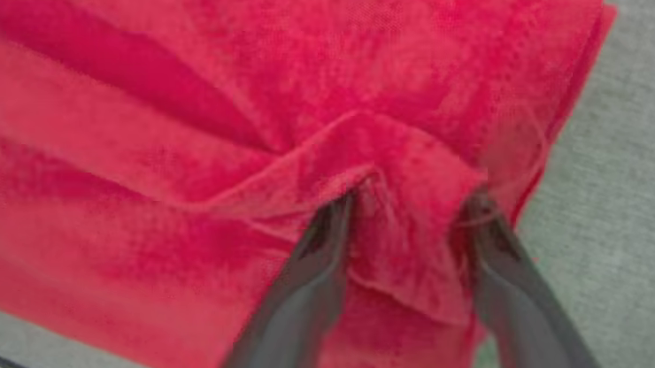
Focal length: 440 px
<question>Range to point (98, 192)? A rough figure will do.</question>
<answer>131 mm</answer>
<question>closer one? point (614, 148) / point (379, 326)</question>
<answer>Point (614, 148)</answer>
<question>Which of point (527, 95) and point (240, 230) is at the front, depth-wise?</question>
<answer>Point (527, 95)</answer>
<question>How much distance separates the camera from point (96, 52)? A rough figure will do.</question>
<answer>124 mm</answer>
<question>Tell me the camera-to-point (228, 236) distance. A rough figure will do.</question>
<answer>123 mm</answer>
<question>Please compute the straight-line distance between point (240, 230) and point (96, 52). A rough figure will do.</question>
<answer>60 mm</answer>
